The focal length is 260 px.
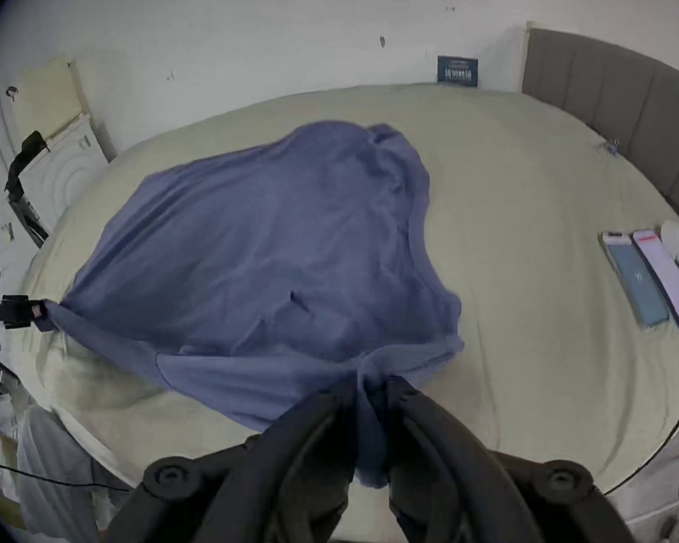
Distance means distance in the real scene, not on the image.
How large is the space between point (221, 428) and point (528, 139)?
65.0cm

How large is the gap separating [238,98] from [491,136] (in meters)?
1.04

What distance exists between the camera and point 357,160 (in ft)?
1.10

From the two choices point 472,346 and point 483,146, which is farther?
point 483,146

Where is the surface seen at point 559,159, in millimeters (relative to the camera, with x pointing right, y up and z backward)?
(392, 207, -314)

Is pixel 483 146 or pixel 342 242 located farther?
pixel 483 146

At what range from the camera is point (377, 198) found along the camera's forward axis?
0.964 feet

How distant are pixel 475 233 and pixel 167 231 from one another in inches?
16.44

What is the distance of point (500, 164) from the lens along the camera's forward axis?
12.83 inches

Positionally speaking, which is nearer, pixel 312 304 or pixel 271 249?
pixel 312 304

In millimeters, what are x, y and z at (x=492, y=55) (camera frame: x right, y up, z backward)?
(587, 895, -659)

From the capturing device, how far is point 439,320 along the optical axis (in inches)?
8.01

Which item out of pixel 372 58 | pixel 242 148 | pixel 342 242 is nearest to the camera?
pixel 342 242

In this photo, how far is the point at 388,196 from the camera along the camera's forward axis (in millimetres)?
292

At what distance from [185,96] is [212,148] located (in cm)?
73.7

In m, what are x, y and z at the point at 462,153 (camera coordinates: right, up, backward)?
(0.198, 0.196, -0.358)

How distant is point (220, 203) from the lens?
1.132ft

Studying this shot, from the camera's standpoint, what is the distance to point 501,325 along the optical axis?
0.19m

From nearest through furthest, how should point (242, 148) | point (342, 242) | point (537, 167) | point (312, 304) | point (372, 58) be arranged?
point (312, 304) < point (342, 242) < point (537, 167) < point (242, 148) < point (372, 58)

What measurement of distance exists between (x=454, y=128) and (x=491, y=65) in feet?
2.41

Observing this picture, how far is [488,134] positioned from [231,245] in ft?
1.61

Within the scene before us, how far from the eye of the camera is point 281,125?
0.56m

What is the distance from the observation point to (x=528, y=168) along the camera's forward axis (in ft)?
1.02
